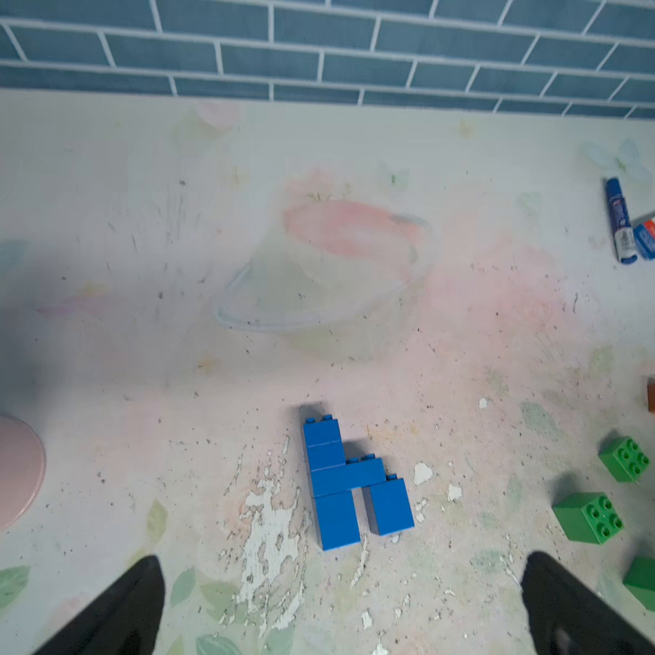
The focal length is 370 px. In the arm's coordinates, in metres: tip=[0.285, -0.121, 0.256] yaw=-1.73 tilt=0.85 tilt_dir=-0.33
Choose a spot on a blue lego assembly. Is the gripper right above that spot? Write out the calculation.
Blue lego assembly: at (338, 476)
Where the gripper would land: (290, 516)
Gap right in the picture ≈ 0.038 m
Gap up in the picture ≈ 0.030 m
Picture right, in the arm's axes = (cos(yaw), sin(yaw)) = (cos(-1.73), sin(-1.73)) = (-0.159, -0.987)
Picture up, in the arm's axes = (-sin(yaw), cos(yaw)) = (0.987, -0.159)
Move = gap right * picture right + gap up * picture up = 0.038 * (-0.159, -0.987) + 0.030 * (0.987, -0.159) = (0.024, -0.042) m
Target = tip + move = (0.285, -0.121) + (0.024, -0.042) = (0.309, -0.163) m
Distance to move = sqrt(0.024^2 + (-0.042)^2) = 0.048 m
Lined up (within 0.02 m)? 0.048 >= 0.02, so no
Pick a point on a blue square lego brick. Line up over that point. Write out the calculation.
Blue square lego brick: at (334, 508)
Where the gripper would land: (290, 516)
Gap right in the picture ≈ 0.034 m
Gap up in the picture ≈ 0.007 m
Picture right, in the arm's axes = (cos(yaw), sin(yaw)) = (cos(-1.73), sin(-1.73)) = (-0.159, -0.987)
Picture up, in the arm's axes = (-sin(yaw), cos(yaw)) = (0.987, -0.159)
Move = gap right * picture right + gap up * picture up = 0.034 * (-0.159, -0.987) + 0.007 * (0.987, -0.159) = (0.002, -0.035) m
Target = tip + move = (0.285, -0.121) + (0.002, -0.035) = (0.287, -0.156) m
Distance to move = sqrt(0.002^2 + (-0.035)^2) = 0.035 m
Lined up to begin with (within 0.02 m)? 0.035 >= 0.02, so no
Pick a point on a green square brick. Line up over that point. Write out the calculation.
Green square brick: at (585, 512)
Where the gripper would land: (290, 516)
Gap right in the picture ≈ 0.262 m
Gap up in the picture ≈ 0.002 m
Picture right, in the arm's axes = (cos(yaw), sin(yaw)) = (cos(-1.73), sin(-1.73)) = (-0.159, -0.987)
Picture up, in the arm's axes = (-sin(yaw), cos(yaw)) = (0.987, -0.159)
Move = gap right * picture right + gap up * picture up = 0.262 * (-0.159, -0.987) + 0.002 * (0.987, -0.159) = (-0.040, -0.259) m
Target = tip + move = (0.285, -0.121) + (-0.040, -0.259) = (0.245, -0.380) m
Distance to move = sqrt((-0.040)^2 + (-0.259)^2) = 0.262 m
Lined up to begin with (within 0.02 m)? 0.262 >= 0.02, so no
